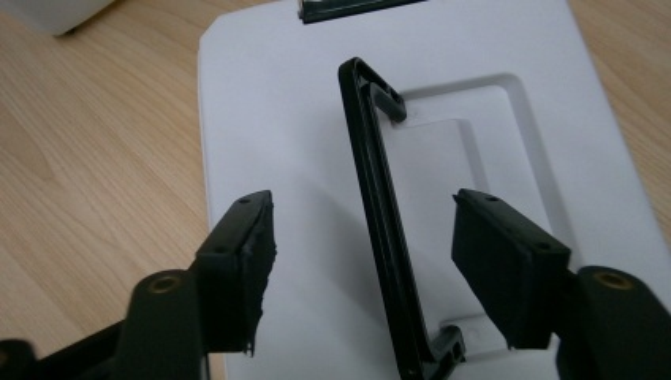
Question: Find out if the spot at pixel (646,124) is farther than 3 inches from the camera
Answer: yes

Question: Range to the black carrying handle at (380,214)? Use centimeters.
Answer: 10.0 centimeters

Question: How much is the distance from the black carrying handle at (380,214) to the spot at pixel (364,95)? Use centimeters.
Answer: 3.9 centimeters

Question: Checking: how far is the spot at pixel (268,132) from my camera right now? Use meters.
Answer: 0.150 meters

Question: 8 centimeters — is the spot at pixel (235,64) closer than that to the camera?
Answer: no

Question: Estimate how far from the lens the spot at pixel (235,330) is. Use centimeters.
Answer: 7.1 centimeters

